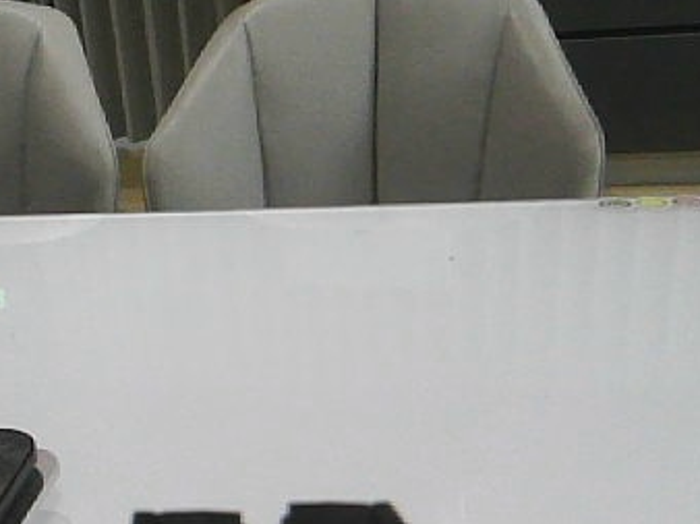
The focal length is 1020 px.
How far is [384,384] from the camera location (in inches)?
22.80

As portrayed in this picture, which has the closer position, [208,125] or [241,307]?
[241,307]

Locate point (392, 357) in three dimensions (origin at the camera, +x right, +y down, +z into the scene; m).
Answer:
(0.025, 0.057, 0.613)

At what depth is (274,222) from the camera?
86.2cm

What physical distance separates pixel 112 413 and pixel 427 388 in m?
0.176

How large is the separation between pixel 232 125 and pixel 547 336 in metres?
0.593

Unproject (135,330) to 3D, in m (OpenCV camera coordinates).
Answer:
(-0.141, 0.045, 0.661)

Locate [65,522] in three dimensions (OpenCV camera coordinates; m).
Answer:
(-0.131, 0.120, 0.456)

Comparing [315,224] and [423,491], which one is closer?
[423,491]

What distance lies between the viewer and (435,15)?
1.140 m

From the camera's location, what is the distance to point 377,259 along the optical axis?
0.768m

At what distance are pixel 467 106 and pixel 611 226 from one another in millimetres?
346

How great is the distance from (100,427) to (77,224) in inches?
14.73

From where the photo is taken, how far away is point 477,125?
1.118m

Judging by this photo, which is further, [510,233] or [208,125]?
[208,125]

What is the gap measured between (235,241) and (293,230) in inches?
1.95

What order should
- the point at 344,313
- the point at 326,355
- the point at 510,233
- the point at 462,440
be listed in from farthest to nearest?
the point at 510,233 → the point at 344,313 → the point at 326,355 → the point at 462,440

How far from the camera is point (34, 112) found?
112.9 centimetres

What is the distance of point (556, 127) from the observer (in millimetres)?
1034

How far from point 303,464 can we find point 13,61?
0.815m

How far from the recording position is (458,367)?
59.6 cm

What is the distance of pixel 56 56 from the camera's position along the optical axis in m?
1.139

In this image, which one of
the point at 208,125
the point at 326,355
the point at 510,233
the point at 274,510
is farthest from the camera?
the point at 208,125
